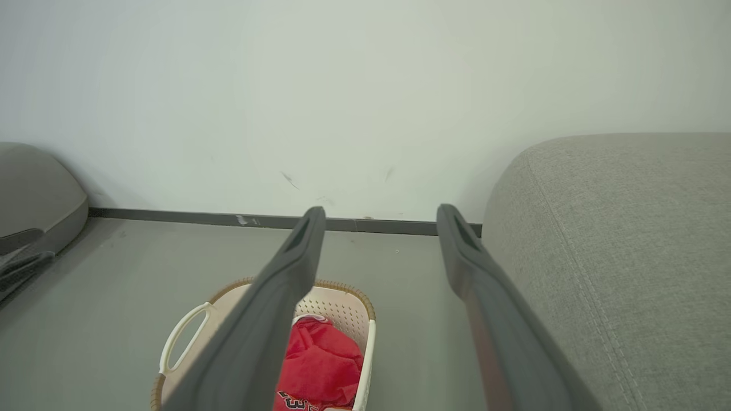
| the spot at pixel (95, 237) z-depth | 88.6 centimetres |
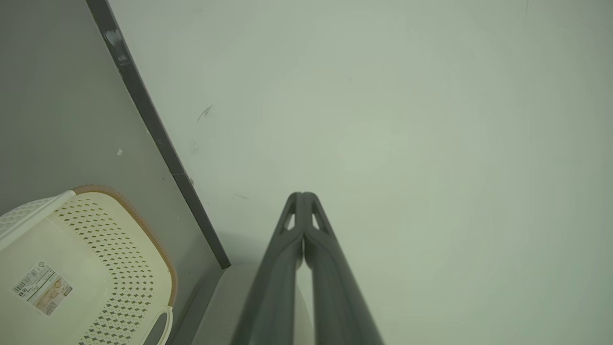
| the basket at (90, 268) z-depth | 41.6 centimetres |
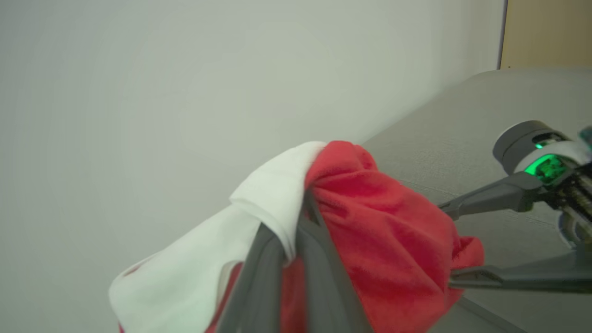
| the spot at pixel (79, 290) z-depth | 41.5 centimetres |
